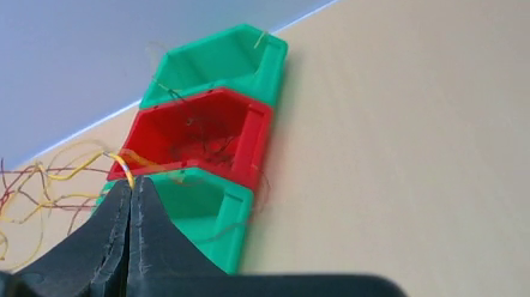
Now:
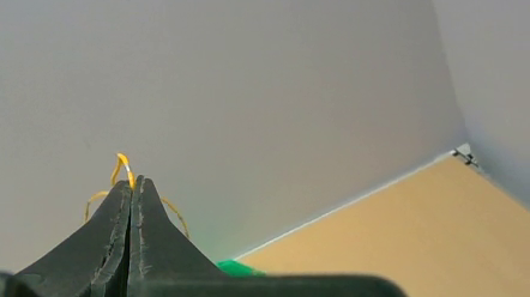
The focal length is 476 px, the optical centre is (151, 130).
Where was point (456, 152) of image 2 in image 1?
out of view
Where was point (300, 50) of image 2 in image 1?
out of view
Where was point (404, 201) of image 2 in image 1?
out of view
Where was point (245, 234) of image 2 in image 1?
[276, 2]
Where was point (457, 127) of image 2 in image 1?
out of view
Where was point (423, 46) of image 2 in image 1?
out of view
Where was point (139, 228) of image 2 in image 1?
on the gripper
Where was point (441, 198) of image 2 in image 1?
out of view
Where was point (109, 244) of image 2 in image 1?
on the gripper
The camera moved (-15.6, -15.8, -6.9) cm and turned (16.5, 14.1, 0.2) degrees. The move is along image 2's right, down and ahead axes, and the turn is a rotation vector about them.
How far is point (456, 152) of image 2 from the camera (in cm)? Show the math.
In image 1: out of view, so can't triangulate
Depth by eye ~ 77.5 cm
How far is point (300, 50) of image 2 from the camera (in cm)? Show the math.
In image 1: out of view, so can't triangulate
Depth by eye ~ 67.2 cm
